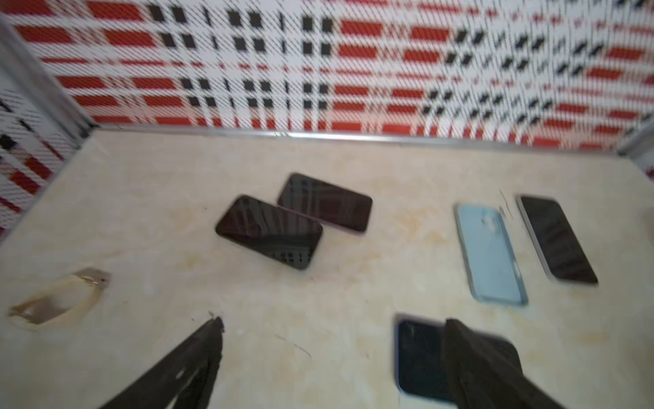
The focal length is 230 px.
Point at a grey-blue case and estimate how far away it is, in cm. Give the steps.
Position in the image: (491, 266)
Edge pixels: (477, 205), (501, 303)
Span in the image = √((501 - 477)² + (303 - 205)²) = 101 px
Physical span ≈ 14.7 cm
Distance = focal length × physical span / span in the image = 230 × 14.7 / 101 = 33.5 cm
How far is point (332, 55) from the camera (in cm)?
40.0
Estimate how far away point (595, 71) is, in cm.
42.9
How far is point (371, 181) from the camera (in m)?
0.411
